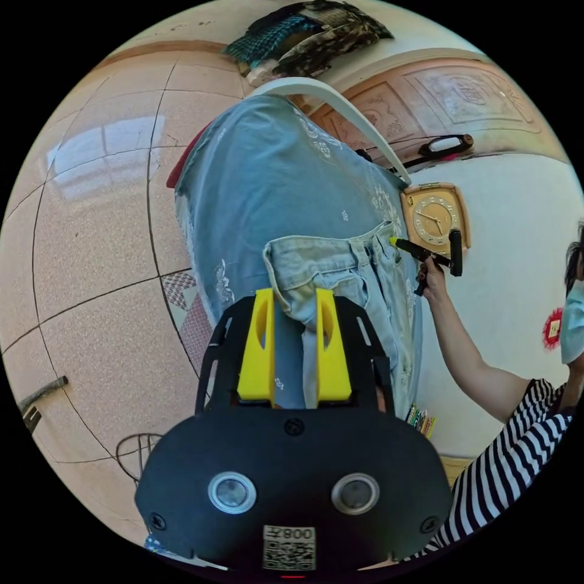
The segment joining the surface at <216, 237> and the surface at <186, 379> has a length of 69.7 cm.
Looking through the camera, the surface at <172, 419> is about 55.4 cm away.
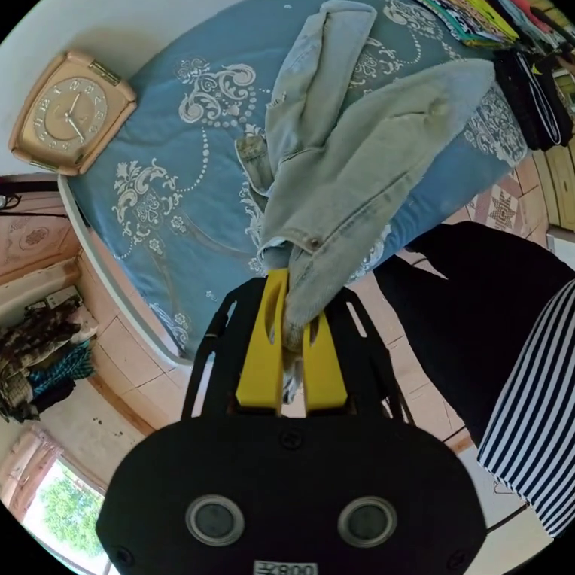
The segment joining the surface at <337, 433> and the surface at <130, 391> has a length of 296.9 cm.
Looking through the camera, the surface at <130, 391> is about 195.7 cm away.
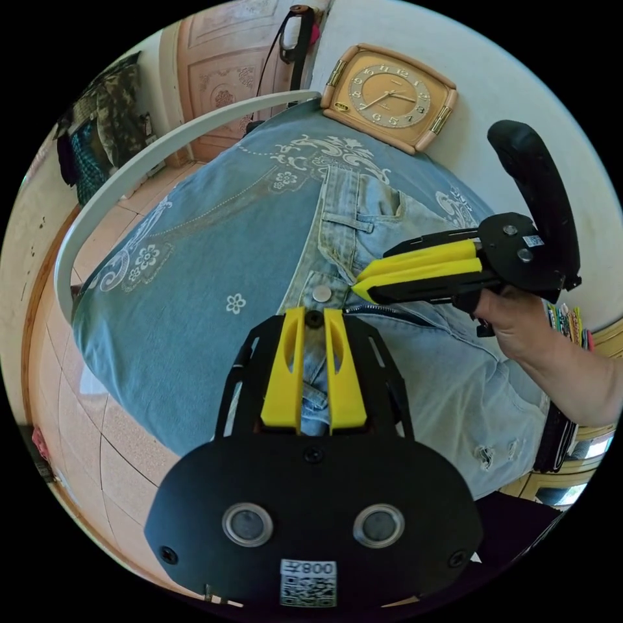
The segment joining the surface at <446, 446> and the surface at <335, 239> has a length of 37.8 cm.
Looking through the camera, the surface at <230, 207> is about 25.7 cm away.
